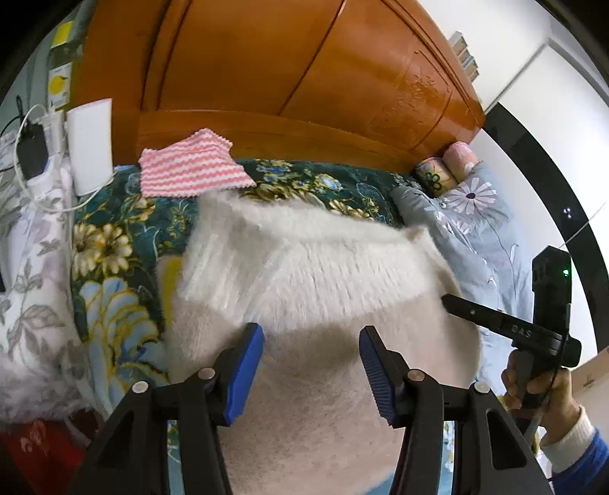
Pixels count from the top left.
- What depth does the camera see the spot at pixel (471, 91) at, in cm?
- The spot at pixel (471, 91) is at a depth of 64.1 cm.
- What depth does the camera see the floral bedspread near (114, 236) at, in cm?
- The floral bedspread near (114, 236) is at a depth of 25.6 cm.
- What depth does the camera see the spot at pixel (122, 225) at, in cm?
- The spot at pixel (122, 225) is at a depth of 27.1 cm.
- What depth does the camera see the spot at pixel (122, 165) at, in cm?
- The spot at pixel (122, 165) is at a depth of 31.7 cm.
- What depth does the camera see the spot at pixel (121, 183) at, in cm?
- The spot at pixel (121, 183) is at a depth of 29.9 cm.
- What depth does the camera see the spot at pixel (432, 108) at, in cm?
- The spot at pixel (432, 108) is at a depth of 65.3 cm.
